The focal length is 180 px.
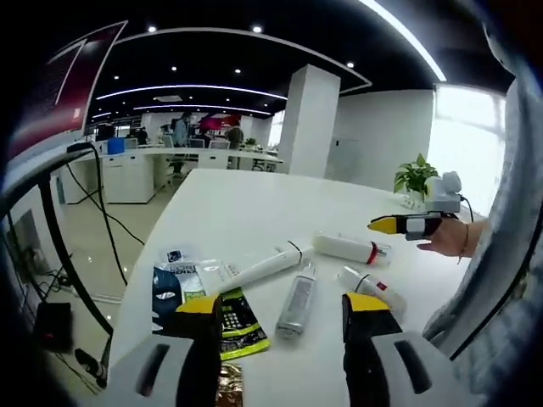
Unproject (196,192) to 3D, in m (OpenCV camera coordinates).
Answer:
(-0.275, -0.071, 0.545)

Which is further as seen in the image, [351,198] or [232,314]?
[351,198]

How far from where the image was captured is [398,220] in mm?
252

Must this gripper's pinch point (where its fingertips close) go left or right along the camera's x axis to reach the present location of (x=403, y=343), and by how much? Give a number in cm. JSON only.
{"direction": "right", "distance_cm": 5.3}

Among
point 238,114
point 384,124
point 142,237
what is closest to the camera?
point 142,237

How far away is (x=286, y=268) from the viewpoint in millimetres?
275

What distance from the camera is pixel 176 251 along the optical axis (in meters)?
0.256

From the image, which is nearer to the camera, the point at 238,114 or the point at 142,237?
the point at 142,237

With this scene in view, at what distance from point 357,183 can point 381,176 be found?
55.7 cm

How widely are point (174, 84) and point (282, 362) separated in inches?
208.16

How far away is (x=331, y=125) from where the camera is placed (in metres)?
2.795

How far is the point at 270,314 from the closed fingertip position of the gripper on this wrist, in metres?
0.092

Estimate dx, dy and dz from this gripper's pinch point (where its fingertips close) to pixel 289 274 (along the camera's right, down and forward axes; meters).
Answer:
(0.018, 0.041, 0.139)

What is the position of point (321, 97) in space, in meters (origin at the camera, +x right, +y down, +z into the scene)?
(0.730, -2.025, 2.550)

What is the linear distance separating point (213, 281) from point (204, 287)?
0.016 m

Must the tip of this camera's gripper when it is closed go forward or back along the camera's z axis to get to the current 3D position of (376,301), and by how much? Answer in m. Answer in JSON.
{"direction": "back", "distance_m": 0.038}

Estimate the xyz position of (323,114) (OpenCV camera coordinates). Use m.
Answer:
(0.759, -1.717, 2.684)

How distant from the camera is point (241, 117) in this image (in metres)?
4.943

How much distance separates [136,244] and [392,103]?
13.432ft

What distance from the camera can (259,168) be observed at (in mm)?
3718

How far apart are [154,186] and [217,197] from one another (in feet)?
9.059

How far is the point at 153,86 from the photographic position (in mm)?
2818

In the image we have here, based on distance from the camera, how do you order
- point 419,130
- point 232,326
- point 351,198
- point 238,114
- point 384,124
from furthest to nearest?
point 238,114, point 384,124, point 419,130, point 351,198, point 232,326

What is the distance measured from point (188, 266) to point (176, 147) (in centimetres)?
317.4

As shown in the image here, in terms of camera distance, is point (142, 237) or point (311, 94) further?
point (311, 94)

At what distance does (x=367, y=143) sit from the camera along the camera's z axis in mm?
2837

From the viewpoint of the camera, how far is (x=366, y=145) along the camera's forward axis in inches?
112.97
